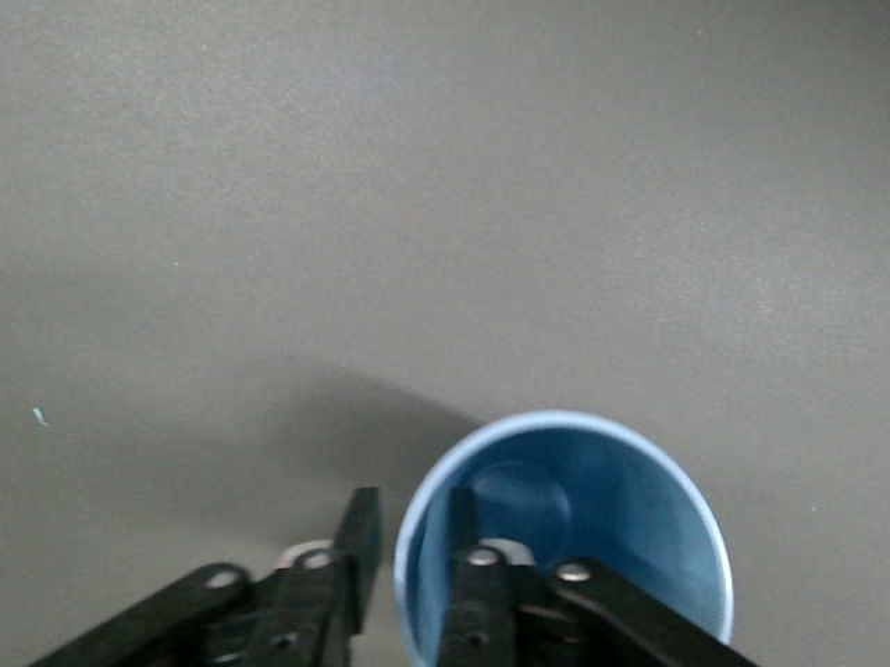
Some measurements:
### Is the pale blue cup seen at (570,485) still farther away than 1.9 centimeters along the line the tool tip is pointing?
Yes

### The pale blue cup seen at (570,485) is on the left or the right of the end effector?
Right

